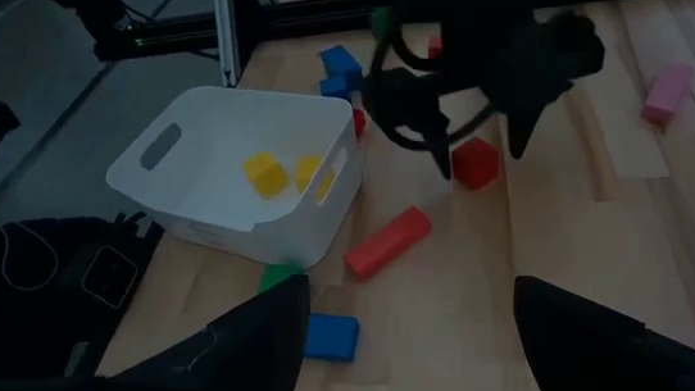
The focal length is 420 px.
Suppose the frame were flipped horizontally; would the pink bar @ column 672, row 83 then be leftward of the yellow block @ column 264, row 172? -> yes
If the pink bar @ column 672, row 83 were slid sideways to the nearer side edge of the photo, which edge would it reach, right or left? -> right
